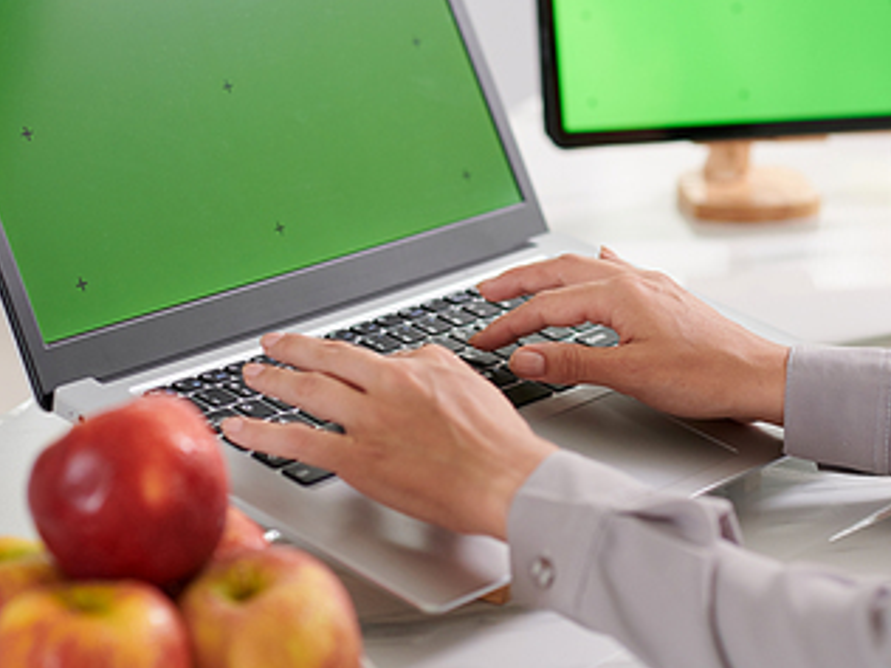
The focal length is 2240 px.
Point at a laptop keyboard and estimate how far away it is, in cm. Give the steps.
Location: (384, 342)
Edge pixels: (170, 393), (610, 331)
Span in pixels = √((610 - 170)² + (393 - 331)²) = 444 px
Actual span ≈ 21.5 cm
Depth = focal length × actual span / span in pixels = 2240 × 21.5 / 444 = 108.5 cm
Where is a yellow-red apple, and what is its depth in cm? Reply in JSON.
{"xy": [88, 641], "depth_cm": 77.0}
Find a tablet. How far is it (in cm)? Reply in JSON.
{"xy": [737, 4], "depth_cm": 129.9}
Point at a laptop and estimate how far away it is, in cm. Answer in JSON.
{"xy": [243, 164], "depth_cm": 110.3}
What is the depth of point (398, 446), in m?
0.93
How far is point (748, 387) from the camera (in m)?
1.02
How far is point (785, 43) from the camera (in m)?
1.30
